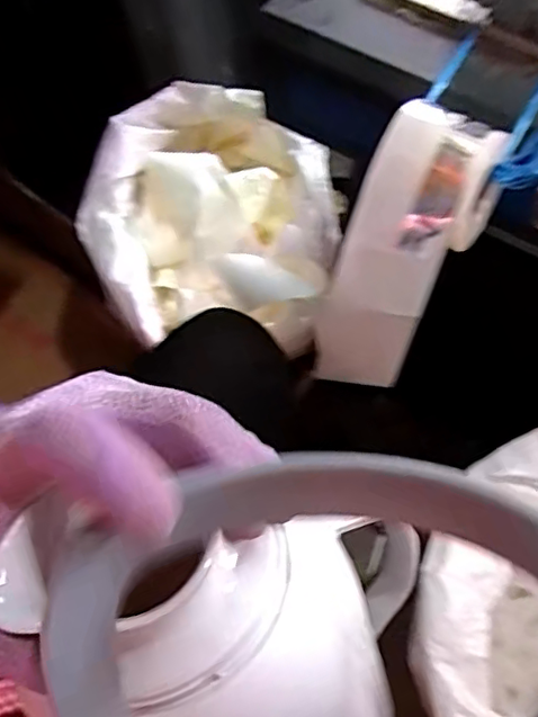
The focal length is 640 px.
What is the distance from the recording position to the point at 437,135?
0.426 m

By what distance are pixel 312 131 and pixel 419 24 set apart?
0.420 ft

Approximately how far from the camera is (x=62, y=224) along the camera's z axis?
3.624ft

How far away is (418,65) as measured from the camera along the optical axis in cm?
49.5

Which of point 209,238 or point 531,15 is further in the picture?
point 209,238

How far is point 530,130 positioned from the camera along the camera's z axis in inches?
17.50

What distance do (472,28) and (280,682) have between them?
478mm

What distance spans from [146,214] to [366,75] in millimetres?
459

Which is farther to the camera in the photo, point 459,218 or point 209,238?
point 209,238

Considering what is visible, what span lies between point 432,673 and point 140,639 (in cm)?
39.3

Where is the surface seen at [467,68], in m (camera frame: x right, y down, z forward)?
(0.155, -0.221, 0.481)

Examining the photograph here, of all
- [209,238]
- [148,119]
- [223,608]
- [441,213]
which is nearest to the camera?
[223,608]

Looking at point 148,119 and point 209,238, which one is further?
point 148,119

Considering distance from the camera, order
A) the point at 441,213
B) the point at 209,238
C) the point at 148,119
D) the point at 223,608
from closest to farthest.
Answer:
the point at 223,608
the point at 441,213
the point at 209,238
the point at 148,119

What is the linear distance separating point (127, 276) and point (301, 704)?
0.592m

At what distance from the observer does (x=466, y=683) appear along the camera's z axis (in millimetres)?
514

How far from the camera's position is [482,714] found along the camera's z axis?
1.639ft

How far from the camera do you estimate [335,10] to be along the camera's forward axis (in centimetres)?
53.6

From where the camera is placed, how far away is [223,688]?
0.235 meters

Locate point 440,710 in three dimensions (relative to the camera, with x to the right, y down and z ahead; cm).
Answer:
(15.0, 30.6, 51.5)

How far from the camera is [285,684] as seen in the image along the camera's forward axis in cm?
24.8

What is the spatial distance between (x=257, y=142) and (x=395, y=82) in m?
0.452

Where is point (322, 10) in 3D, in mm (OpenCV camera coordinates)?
(50, -281, 537)
